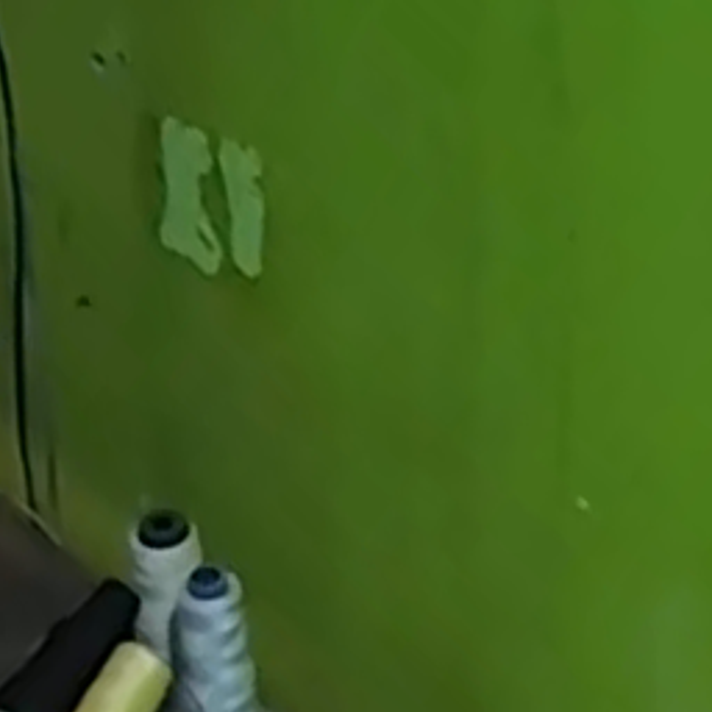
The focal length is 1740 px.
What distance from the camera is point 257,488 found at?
1.033m

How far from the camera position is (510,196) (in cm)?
78.0

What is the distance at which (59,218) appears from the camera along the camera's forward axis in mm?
1025

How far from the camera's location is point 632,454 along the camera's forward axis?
77.7 centimetres

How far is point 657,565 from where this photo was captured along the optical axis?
788mm

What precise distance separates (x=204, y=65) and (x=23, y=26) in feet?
0.408

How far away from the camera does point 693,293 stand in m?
0.722

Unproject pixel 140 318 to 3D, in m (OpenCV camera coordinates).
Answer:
(-0.130, -0.023, 1.038)

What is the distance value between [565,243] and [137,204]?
321 millimetres

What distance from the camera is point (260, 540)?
1.045 meters

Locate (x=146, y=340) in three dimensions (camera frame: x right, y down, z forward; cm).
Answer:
(-12.6, -0.9, 103.5)

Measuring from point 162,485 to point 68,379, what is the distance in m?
0.089

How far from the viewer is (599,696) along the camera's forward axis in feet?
2.749

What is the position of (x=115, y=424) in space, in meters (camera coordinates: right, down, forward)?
(-0.151, 0.043, 1.081)

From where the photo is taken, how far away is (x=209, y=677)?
3.112ft

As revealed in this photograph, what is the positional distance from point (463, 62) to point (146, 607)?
15.08 inches
